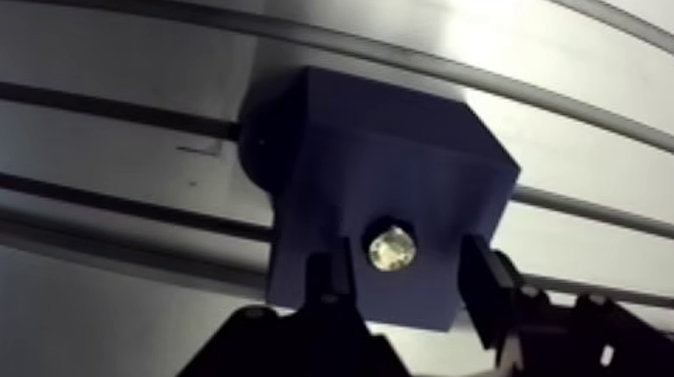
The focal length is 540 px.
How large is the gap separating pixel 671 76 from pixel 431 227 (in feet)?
0.55

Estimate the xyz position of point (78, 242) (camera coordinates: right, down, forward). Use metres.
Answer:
(-0.136, 0.028, 0.260)

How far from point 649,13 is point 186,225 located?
0.832 feet

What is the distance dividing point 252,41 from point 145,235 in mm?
115

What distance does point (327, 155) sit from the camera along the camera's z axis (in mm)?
171

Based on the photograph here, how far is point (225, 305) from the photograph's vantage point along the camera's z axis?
0.889 ft

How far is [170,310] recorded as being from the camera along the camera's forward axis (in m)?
0.27

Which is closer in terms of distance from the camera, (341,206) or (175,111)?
(341,206)

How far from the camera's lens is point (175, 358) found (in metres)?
0.29

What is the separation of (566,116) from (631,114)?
39 millimetres

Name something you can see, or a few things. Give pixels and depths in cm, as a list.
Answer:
- bolt (390, 246): 18.1 cm
- blue block (380, 159): 17.2 cm
- table (590, 87): 23.8 cm

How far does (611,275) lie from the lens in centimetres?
29.0

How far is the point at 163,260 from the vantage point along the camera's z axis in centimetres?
26.8

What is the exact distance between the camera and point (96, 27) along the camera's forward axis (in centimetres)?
21.2

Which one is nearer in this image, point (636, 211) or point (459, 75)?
point (459, 75)

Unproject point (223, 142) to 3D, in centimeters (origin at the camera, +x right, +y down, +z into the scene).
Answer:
(-5.2, -2.1, 24.2)

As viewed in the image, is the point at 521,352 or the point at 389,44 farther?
the point at 389,44

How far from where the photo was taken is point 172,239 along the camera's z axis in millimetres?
265
